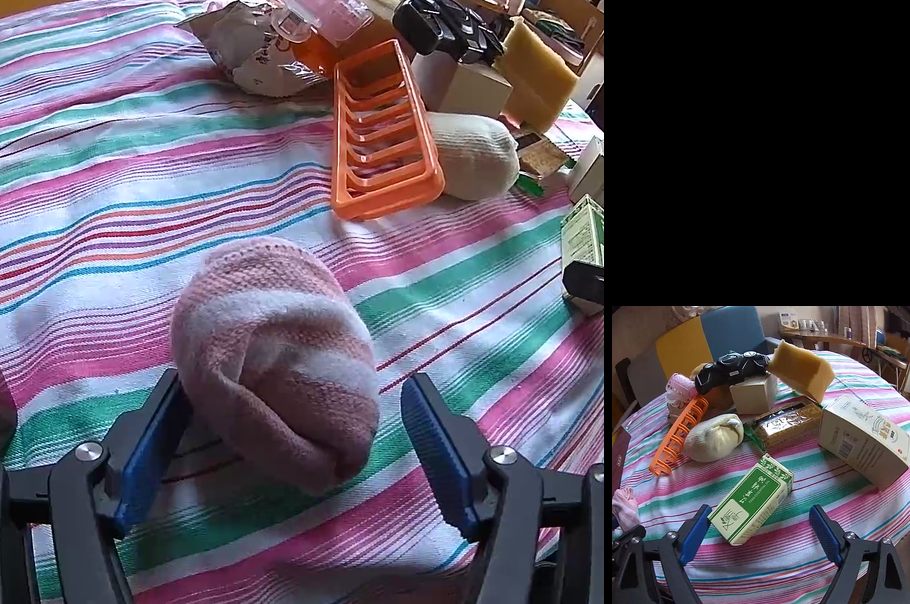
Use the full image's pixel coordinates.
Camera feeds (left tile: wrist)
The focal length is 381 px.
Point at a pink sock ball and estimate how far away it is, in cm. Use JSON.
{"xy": [276, 370], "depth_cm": 8.8}
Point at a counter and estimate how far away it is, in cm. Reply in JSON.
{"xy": [87, 165], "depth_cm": 16.1}
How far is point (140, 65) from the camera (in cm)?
22.2
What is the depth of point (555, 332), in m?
0.157
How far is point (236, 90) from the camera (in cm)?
22.1
